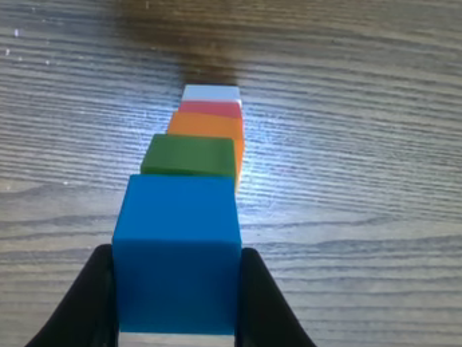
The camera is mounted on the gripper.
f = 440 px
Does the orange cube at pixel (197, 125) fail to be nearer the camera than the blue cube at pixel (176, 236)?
Yes

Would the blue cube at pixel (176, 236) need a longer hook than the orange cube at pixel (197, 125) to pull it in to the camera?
No

